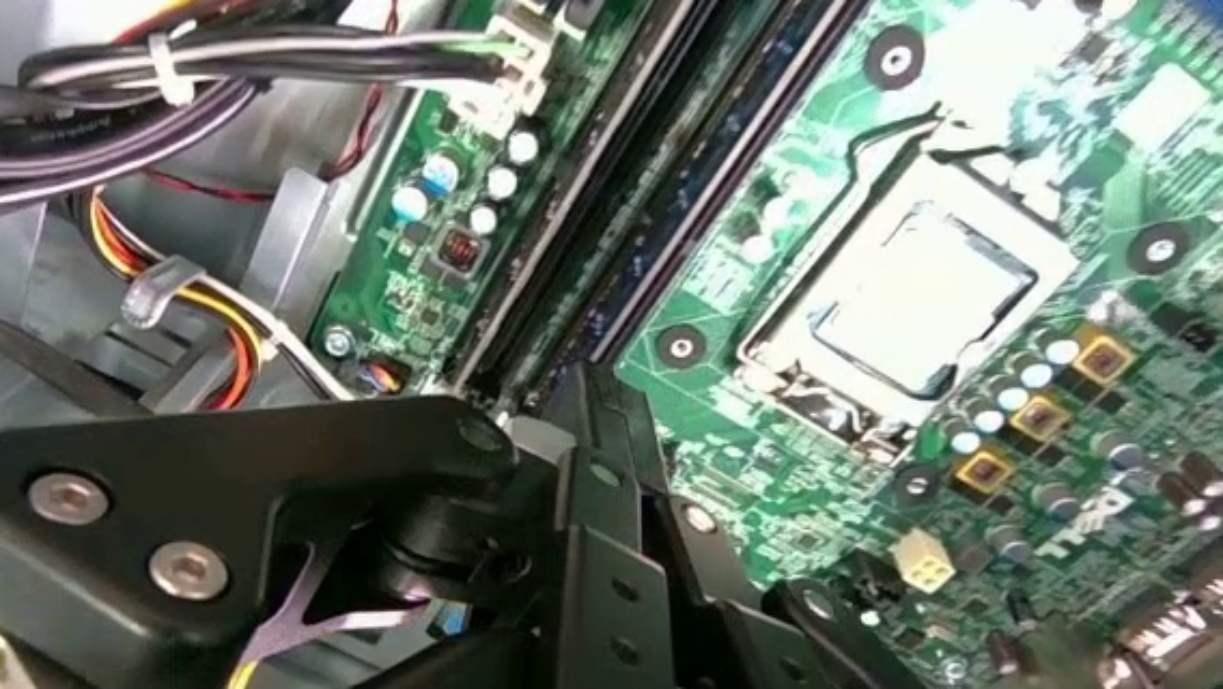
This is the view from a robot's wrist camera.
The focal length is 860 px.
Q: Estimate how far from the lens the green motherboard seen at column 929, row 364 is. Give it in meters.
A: 0.200 m.
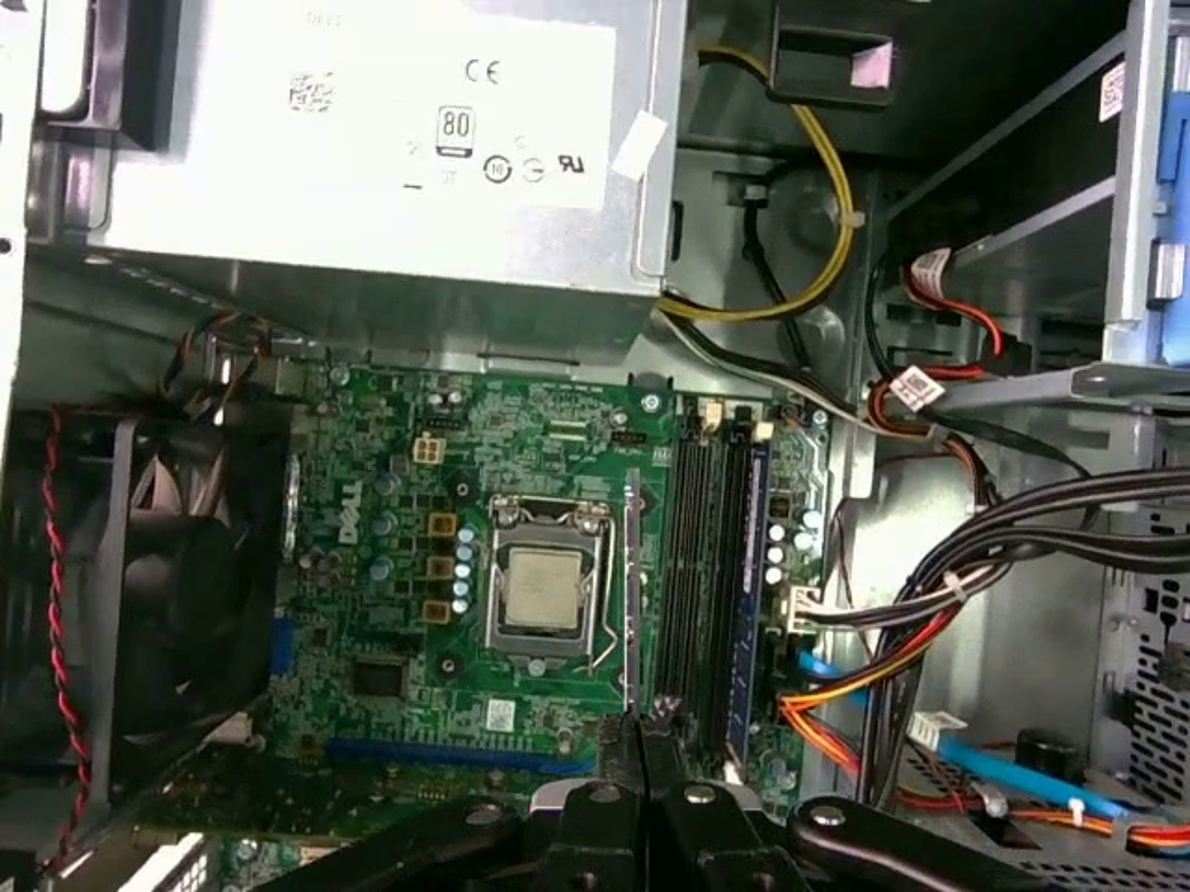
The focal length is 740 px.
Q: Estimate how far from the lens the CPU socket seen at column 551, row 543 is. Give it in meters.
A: 0.308 m.
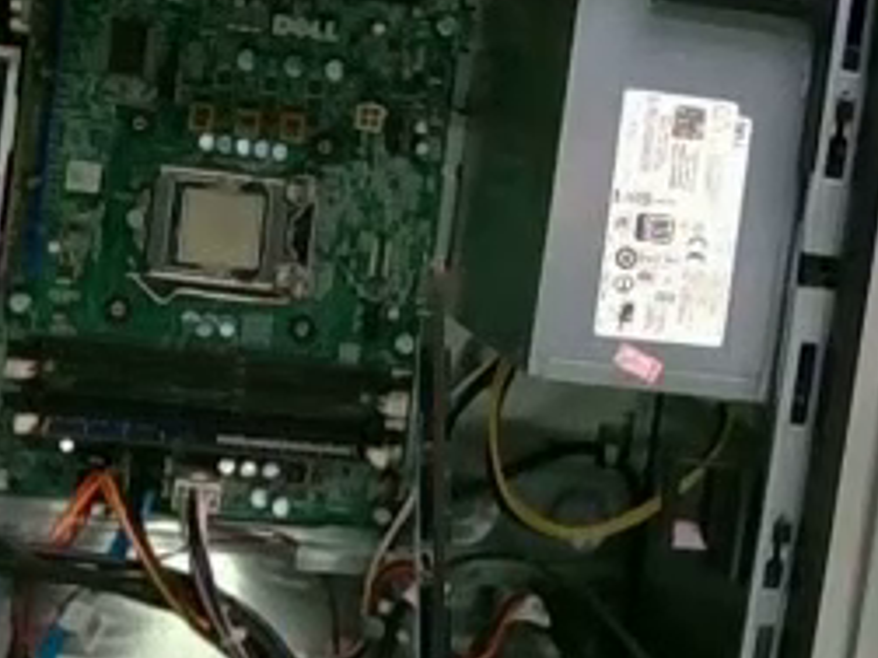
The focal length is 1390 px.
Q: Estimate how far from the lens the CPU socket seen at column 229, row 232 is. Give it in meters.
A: 0.557 m.
